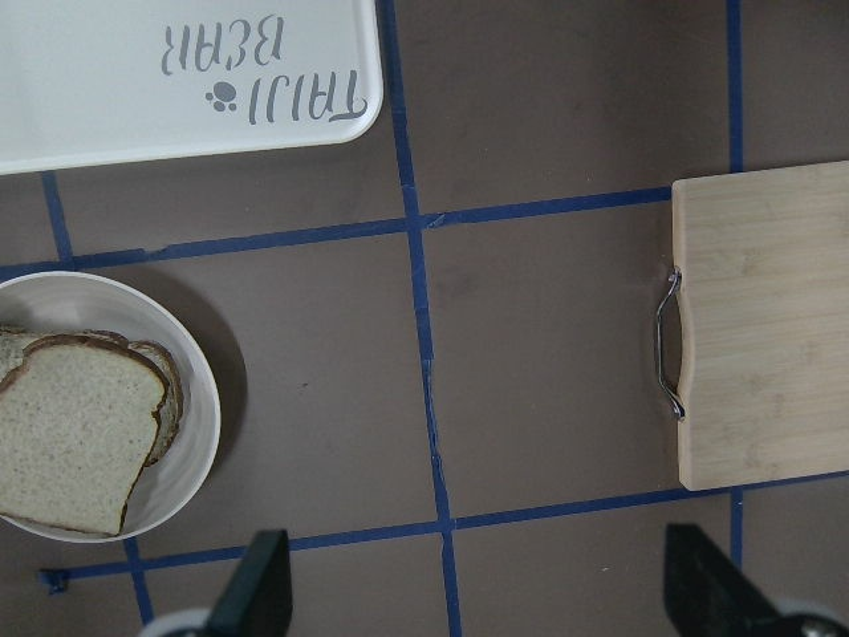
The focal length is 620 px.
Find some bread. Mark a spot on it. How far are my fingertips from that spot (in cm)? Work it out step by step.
Where the fingertips would meet: at (472, 540), depth ≈ 16.0 cm
Bread: at (84, 397), depth ≈ 41.0 cm
Forward = object depth − fingertip depth = 41.0 − 16.0 = 25.0 cm
Right of the fingertips ≈ -24.0 cm
Down from the fingertips ≈ -0.5 cm
Total distance = √(forward² + right² + down²) = √(25.0² + (-24.0)² + (-0.5)²) = 34.7 cm
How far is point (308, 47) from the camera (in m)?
0.412
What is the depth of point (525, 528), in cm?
49.4
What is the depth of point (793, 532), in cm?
50.7
